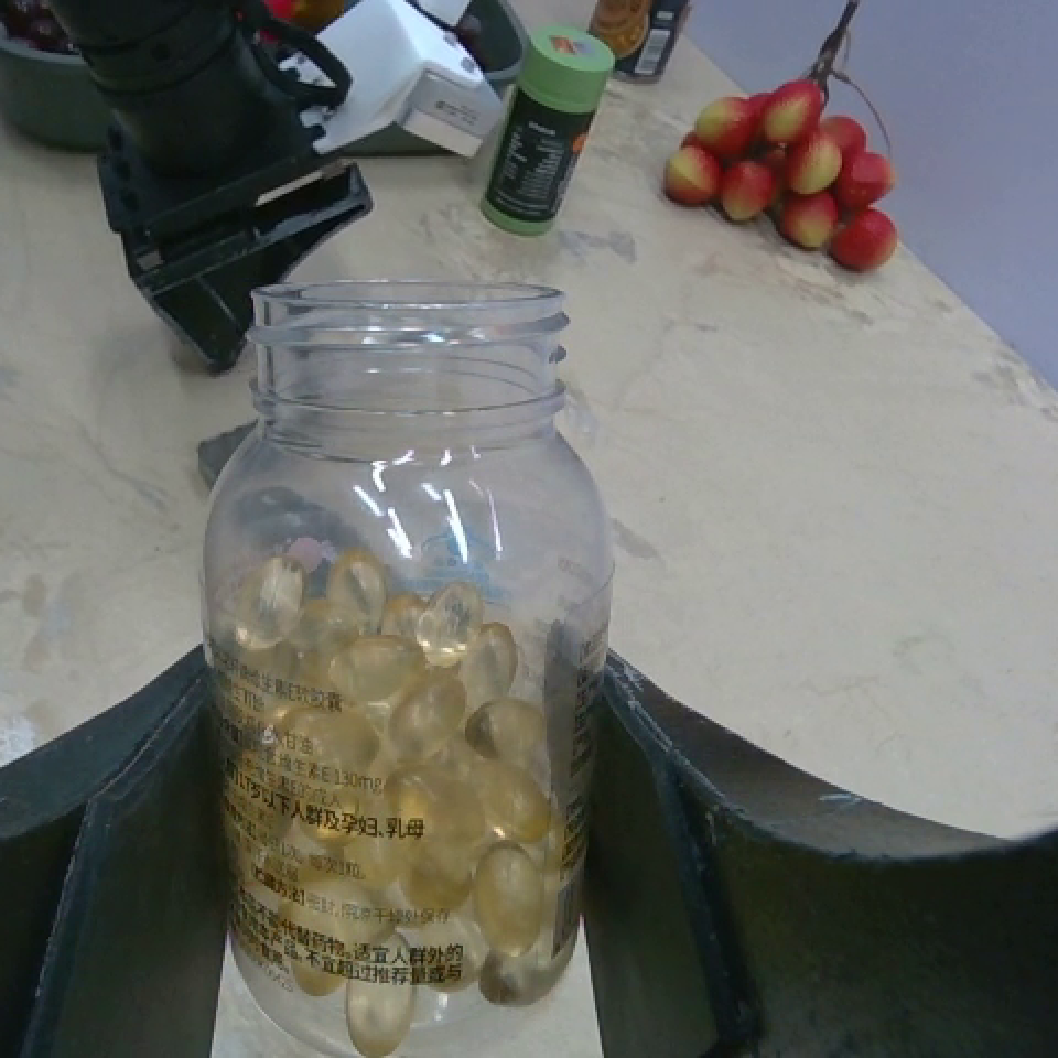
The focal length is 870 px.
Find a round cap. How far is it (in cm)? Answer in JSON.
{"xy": [565, 71], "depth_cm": 46.4}
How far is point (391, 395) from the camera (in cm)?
8.2
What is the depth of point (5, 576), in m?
0.339
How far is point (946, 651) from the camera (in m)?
0.416
